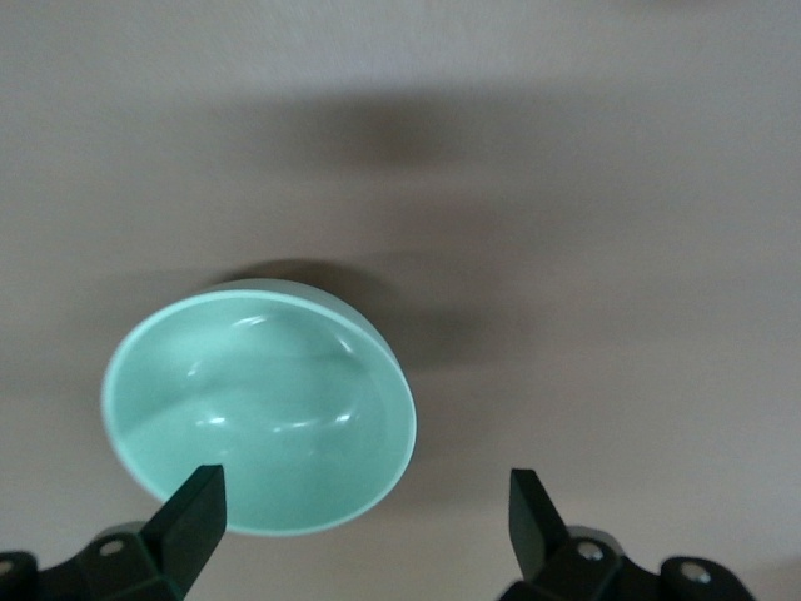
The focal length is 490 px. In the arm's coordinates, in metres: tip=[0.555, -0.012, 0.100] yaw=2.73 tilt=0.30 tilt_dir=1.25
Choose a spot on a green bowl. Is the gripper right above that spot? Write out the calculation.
Green bowl: pixel (263, 378)
Going straight down, the gripper lands at: (374, 354)
Offset right in the image ≈ -0.060 m
Offset up in the image ≈ -0.018 m
Image right, in the arm's axes = (cos(yaw), sin(yaw)) = (cos(2.73), sin(2.73)) = (-0.916, 0.400)
Image up, in the arm's axes = (-sin(yaw), cos(yaw)) = (-0.400, -0.916)
Move = offset right × image right + offset up × image up = -0.060 × (-0.916, 0.400) + (-0.018) × (-0.400, -0.916) = (0.062, -0.008) m
New position = tip + move = (0.555, -0.012) + (0.062, -0.008) = (0.617, -0.020) m
Distance to move = √(0.062² + (-0.008)²) = 0.063 m
Lined up (within 0.02 m)? 0.063 ≥ 0.02, so no
